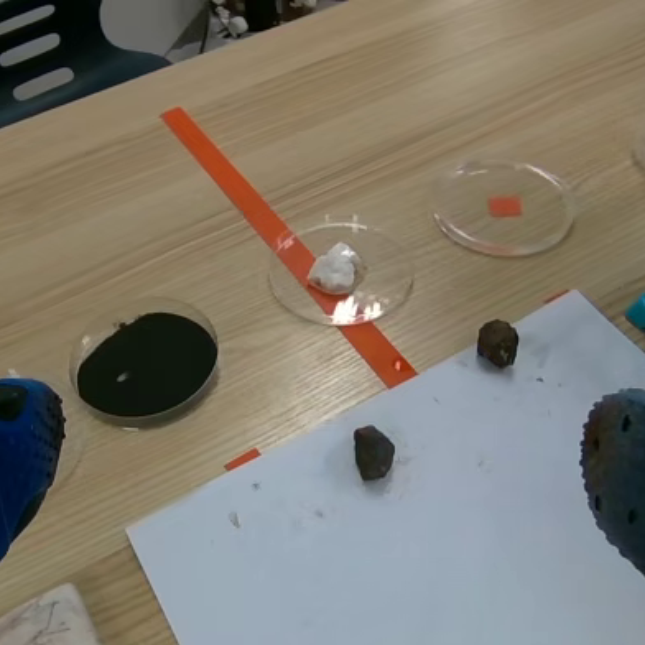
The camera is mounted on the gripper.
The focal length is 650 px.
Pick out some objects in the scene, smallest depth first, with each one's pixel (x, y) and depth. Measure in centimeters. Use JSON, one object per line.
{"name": "dark brown rock", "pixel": [374, 451], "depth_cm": 32.3}
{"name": "dark brown rock", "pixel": [497, 341], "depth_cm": 35.6}
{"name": "clear petri dish", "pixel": [74, 443], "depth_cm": 35.9}
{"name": "black powder", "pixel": [152, 364], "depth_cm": 38.3}
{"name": "orange tape strip", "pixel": [367, 339], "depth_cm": 38.4}
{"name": "clear petri dish", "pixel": [385, 269], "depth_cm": 41.4}
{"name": "red plastic object", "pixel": [504, 206], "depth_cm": 43.6}
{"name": "clear petri dish", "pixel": [487, 208], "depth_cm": 43.8}

